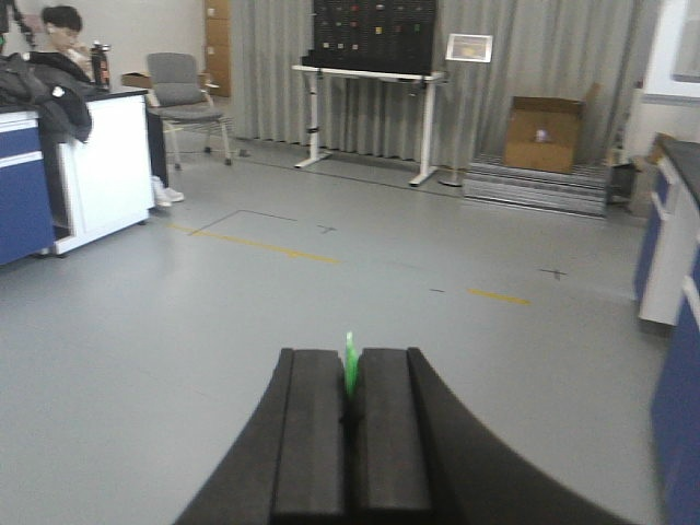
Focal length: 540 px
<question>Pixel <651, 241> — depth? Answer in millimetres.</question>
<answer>Approximately 2314 mm.</answer>
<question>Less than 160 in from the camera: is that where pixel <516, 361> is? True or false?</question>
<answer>True.</answer>
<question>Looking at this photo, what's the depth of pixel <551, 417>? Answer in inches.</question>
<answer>Around 69.6 in.</answer>
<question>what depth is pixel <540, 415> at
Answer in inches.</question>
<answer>It's roughly 69.7 in from the lens.</answer>
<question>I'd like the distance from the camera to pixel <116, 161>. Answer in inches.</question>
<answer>Looks like 115.3 in.</answer>
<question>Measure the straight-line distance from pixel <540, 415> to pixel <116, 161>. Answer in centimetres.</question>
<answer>Approximately 242.1 cm.</answer>
